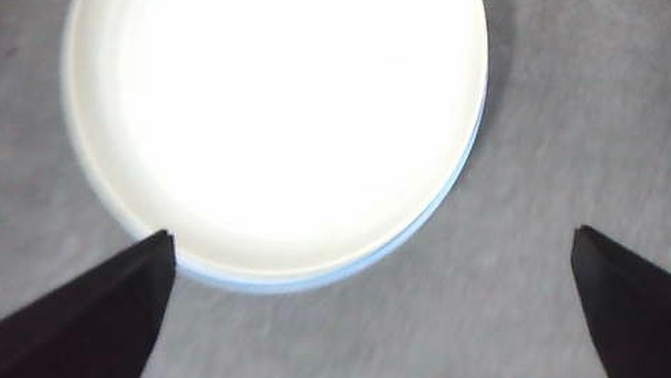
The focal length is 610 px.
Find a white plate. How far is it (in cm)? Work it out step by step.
Location: (276, 47)
Endpoints: (63, 64), (486, 64)
Size in pixels = 486 - 63 = 423 px
True size ~ 22.0 cm
Distance = focal length * true size / size in pixels = 610 * 22.0 / 423 = 31.7 cm
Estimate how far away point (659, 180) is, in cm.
28.1
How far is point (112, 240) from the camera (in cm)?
32.2
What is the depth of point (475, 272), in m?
0.288
